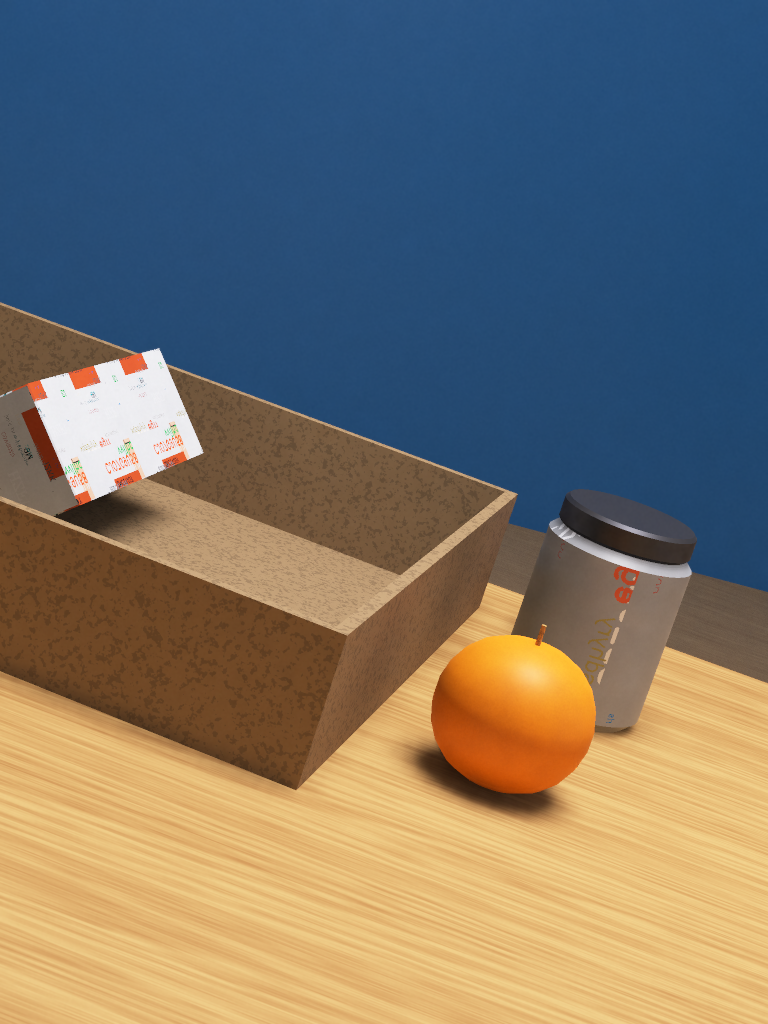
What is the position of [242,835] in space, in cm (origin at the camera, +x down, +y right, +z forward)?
(13.3, -5.8, 91.6)

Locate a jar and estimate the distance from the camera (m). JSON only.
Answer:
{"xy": [609, 595], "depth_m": 1.170}

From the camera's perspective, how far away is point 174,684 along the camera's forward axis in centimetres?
98.8

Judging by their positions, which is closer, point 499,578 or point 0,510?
point 0,510

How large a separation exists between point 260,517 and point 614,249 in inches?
122.84

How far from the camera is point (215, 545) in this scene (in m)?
1.30

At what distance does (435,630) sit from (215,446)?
0.24m

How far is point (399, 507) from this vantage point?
1359mm

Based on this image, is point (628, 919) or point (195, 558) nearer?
point (628, 919)

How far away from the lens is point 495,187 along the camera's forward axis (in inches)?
170.62

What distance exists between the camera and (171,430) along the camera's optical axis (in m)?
1.28

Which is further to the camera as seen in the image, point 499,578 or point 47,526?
point 499,578

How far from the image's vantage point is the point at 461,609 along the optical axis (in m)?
1.29

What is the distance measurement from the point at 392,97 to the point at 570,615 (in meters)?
3.19

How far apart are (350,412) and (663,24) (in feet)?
3.17

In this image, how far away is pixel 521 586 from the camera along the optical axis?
4090 millimetres

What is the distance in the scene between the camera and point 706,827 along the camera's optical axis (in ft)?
3.63

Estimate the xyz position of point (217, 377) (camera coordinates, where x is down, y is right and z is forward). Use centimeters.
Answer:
(-26.3, -32.5, 435.1)
